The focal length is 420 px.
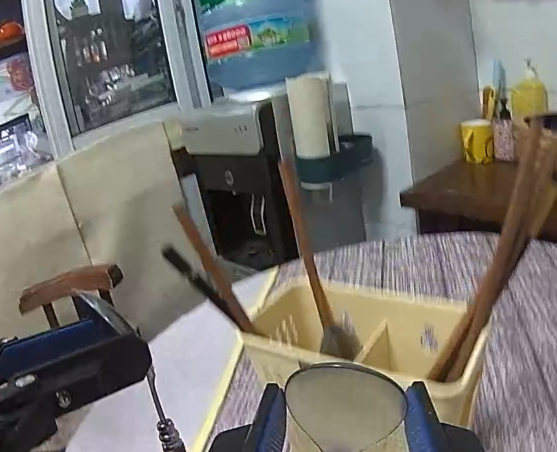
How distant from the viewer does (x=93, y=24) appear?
0.977 metres

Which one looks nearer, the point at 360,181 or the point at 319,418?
the point at 319,418

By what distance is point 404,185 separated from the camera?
38.25 inches

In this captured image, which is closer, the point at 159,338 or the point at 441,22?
the point at 159,338

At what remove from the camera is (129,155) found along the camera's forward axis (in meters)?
1.014

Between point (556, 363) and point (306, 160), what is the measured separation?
0.633 meters

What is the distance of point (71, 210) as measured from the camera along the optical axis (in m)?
0.932

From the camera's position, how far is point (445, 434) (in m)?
0.084

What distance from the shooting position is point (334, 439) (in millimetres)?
107

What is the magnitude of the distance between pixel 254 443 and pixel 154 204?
1.042 m

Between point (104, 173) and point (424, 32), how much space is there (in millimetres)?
830

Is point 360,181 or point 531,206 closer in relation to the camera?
point 531,206

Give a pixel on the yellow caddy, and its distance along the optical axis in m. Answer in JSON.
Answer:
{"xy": [385, 335], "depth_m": 0.260}

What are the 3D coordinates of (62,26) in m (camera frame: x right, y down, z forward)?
(-0.564, -0.522, 0.893)

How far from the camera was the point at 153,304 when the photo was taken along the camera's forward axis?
1.096 m

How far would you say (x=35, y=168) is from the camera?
0.904m

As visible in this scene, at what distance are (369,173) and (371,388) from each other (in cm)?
96.6

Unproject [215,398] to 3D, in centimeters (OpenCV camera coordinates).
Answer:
(-7.1, 17.9, 41.8)

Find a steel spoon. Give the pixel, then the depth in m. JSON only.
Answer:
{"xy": [345, 403], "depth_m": 0.110}
